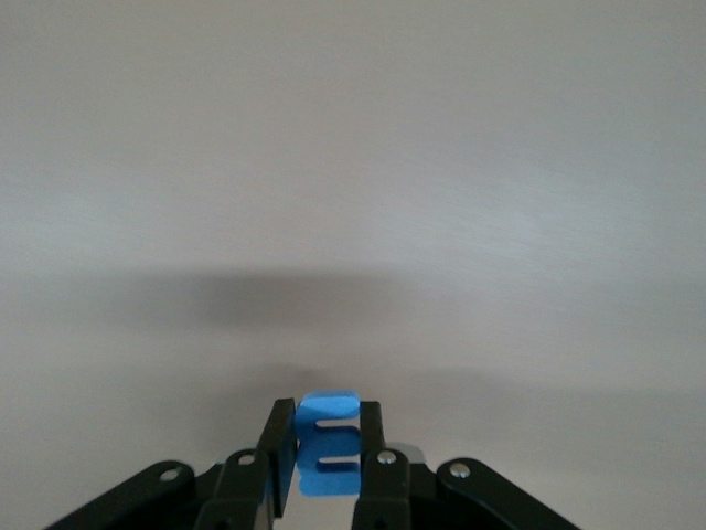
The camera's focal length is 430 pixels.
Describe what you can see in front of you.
My two black gripper fingers are closed around a flat blue piece that looks like a letter or number. Behind it is a plain, pale grey surface with soft shadows and faint reflections, and nothing else is on it.
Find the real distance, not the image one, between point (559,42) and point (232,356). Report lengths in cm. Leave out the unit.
22.9
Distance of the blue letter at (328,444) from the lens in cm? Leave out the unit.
14.3
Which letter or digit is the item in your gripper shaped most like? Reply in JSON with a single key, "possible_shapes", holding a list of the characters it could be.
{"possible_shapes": ["E", "3"]}
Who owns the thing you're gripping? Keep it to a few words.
Can't tell from the photo.
